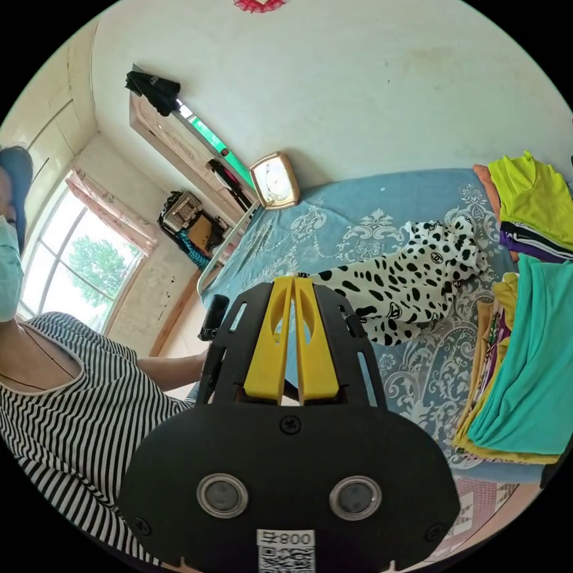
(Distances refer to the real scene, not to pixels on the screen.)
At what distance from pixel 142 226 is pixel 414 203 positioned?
11.456 ft

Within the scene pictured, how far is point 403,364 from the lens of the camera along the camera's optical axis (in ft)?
1.21

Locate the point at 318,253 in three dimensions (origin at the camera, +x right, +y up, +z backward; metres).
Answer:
(0.136, 0.142, -0.773)

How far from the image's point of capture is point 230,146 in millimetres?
1136

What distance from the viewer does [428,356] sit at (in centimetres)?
33.7

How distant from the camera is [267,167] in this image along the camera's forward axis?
110.8cm

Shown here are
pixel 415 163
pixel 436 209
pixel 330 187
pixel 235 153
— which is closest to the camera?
pixel 436 209

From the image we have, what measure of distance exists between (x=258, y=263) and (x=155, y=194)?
2.93 m

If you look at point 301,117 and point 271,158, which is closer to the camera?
point 301,117

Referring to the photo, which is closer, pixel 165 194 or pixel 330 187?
pixel 330 187

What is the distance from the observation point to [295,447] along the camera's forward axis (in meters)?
0.04

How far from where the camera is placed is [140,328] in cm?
275.3

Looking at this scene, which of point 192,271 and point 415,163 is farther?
point 192,271

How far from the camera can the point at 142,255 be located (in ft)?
8.59

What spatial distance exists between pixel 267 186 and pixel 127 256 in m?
2.96

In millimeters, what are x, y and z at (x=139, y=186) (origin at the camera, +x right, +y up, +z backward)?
(-2504, 1659, -2259)

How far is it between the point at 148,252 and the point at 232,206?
1.75 m

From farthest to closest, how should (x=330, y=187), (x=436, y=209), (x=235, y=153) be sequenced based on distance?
(x=235, y=153), (x=330, y=187), (x=436, y=209)

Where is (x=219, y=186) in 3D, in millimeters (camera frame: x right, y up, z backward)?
(-774, 1132, -1838)

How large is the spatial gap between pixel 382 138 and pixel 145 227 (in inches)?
132.35

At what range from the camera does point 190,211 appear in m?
2.18

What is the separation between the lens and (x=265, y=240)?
3.758 ft

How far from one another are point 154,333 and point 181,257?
1.55m
